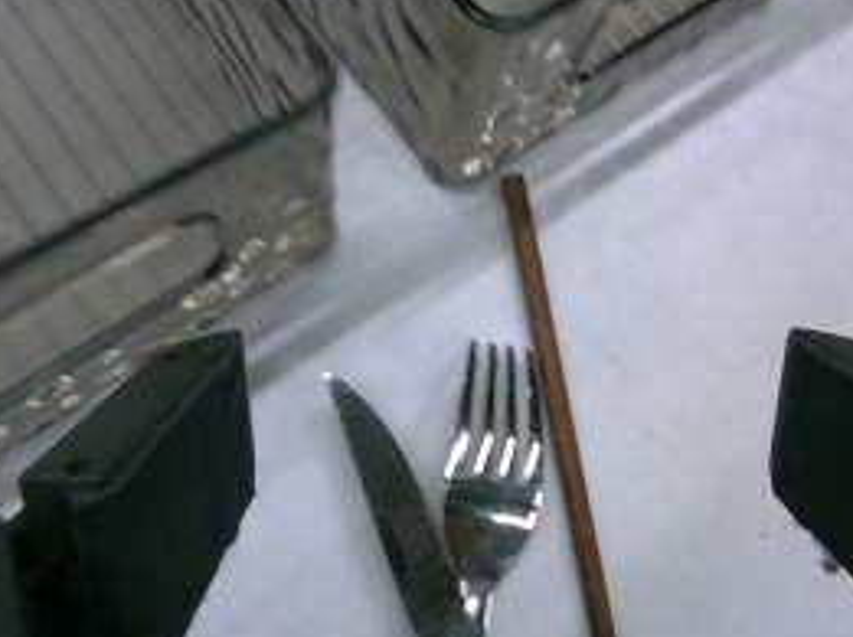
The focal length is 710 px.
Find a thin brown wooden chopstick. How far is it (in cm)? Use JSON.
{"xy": [518, 197], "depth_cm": 21.6}
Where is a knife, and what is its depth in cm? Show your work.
Location: (419, 566)
Edge pixels: (388, 553), (437, 535)
Size in pixels = √((437 - 388)² + (553 - 535)²) = 52 px
Actual size ≈ 1.3 cm
Depth = focal length × actual size / size in pixels = 710 × 1.3 / 52 = 17.8 cm
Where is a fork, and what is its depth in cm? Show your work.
Location: (495, 472)
Edge pixels: (493, 347), (493, 605)
Size in pixels = 605 - 347 = 258 px
Actual size ≈ 6.9 cm
Depth = focal length × actual size / size in pixels = 710 × 6.9 / 258 = 19.0 cm
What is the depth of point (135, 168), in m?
0.20
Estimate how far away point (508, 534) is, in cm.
17.9
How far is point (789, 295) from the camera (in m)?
0.22
